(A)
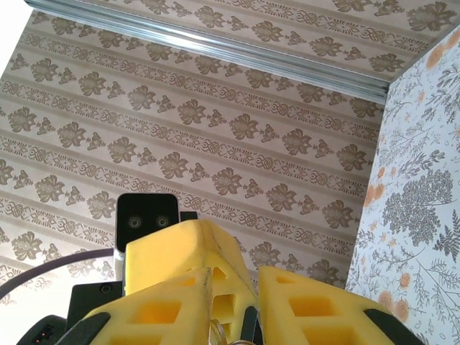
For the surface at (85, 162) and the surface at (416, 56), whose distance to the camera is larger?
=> That's the surface at (85, 162).
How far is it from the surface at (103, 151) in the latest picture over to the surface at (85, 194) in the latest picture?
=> My estimate is 11 cm.
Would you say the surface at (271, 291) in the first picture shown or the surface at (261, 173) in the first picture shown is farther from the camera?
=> The surface at (261, 173) in the first picture shown is deeper.
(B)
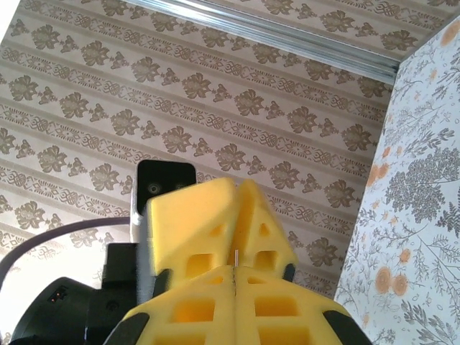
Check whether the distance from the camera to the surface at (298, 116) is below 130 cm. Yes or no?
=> Yes.
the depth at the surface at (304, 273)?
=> It's roughly 64 cm from the lens.
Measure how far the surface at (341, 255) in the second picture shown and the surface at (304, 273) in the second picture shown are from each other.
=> 9 cm or so.
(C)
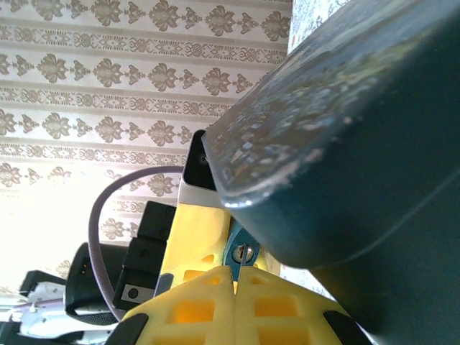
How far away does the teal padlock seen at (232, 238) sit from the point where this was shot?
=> 11 cm.
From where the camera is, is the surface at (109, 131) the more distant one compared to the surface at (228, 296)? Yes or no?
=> Yes.
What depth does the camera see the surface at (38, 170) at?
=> The depth is 75 cm.
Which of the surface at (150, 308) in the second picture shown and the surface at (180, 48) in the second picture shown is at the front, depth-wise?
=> I'd say the surface at (150, 308) in the second picture shown.
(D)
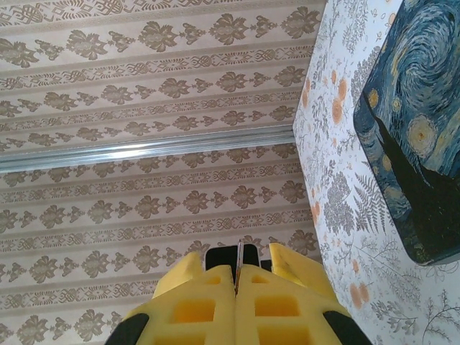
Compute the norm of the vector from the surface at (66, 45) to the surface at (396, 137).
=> About 58 cm, straight-line.
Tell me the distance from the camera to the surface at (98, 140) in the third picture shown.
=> It's 74 cm away.
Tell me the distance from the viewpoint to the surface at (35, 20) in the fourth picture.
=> About 47 cm from the camera.
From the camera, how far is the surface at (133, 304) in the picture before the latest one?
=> Roughly 16 cm from the viewpoint.
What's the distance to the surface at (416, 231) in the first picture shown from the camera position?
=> Depth: 38 cm.
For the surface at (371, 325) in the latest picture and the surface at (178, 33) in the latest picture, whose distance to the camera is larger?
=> The surface at (178, 33) in the latest picture is deeper.
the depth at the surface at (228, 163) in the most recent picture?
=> The camera is 83 cm from the surface at (228, 163) in the most recent picture.
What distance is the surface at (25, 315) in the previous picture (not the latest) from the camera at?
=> About 34 cm.
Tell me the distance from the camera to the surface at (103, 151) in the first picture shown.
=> Maybe 69 cm.
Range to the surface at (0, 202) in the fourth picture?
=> That's 81 cm.
